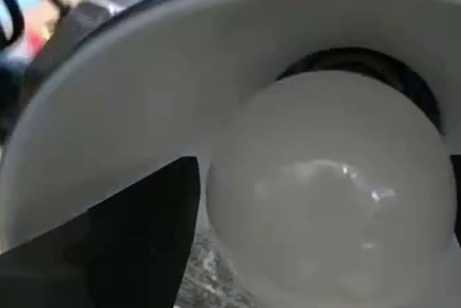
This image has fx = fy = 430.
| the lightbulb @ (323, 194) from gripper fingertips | 3.0 centimetres. |
